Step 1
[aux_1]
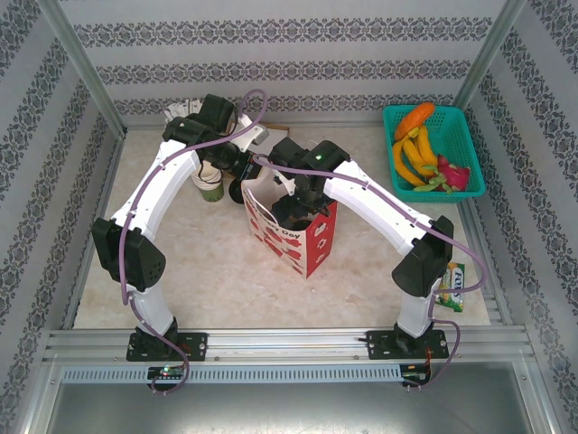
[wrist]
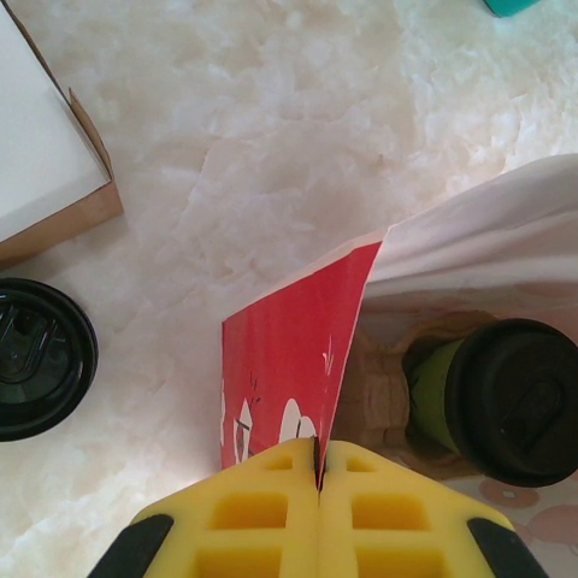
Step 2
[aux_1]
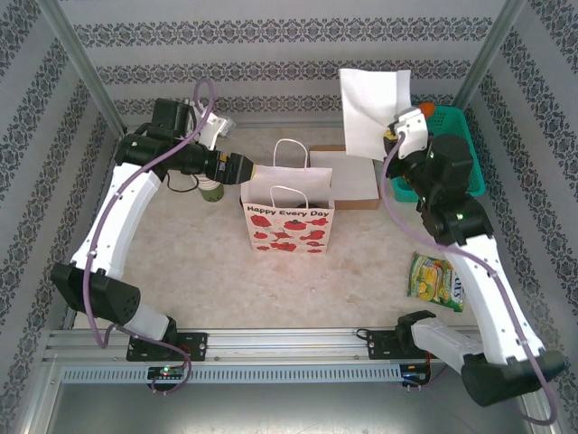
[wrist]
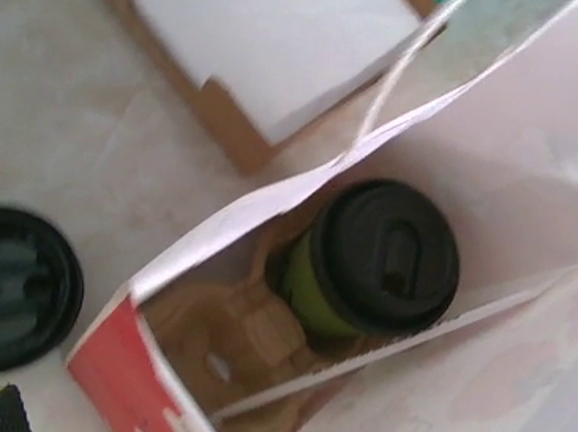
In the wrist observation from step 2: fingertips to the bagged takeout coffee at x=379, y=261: 23.7 centimetres
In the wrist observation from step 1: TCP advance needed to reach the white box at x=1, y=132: 20.4 centimetres
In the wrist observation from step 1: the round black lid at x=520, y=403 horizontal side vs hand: right
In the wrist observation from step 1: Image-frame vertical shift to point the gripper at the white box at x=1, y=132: up
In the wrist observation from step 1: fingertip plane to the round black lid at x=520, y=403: 12.1 centimetres
